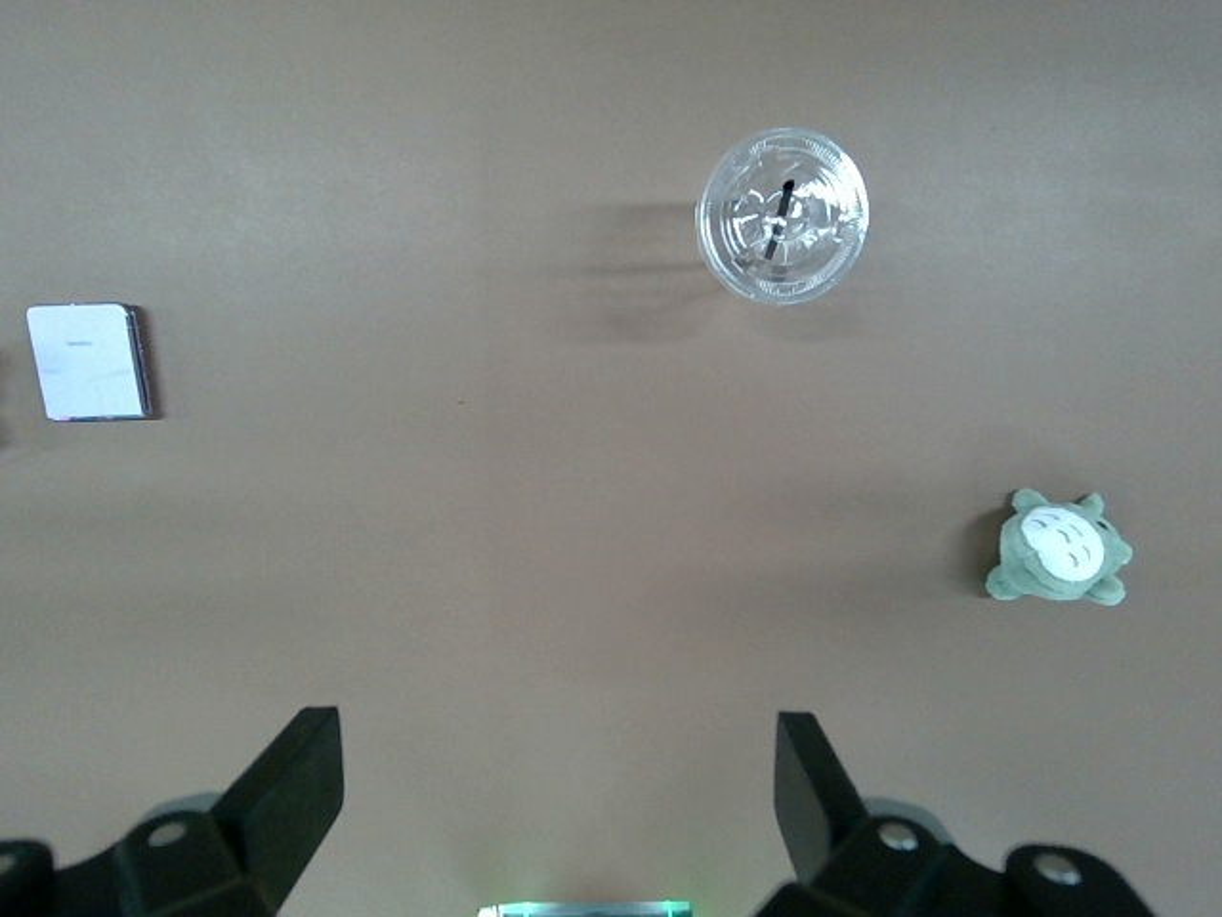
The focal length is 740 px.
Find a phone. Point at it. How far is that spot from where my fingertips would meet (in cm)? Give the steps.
Where the fingertips would meet: at (567, 730), depth ≈ 16.4 cm
Phone: at (88, 362), depth ≈ 54.5 cm
Ahead = object depth - fingertip depth = 54.5 - 16.4 = 38.1 cm
Right of the fingertips ≈ -38.2 cm
Down from the fingertips ≈ -13.4 cm
Straight-line distance = √(ahead² + right² + down²) = √(38.1² + (-38.2)² + (-13.4)²) = 55.6 cm
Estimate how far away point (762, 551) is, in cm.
61.2
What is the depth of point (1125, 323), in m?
0.584
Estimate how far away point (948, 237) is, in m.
0.566
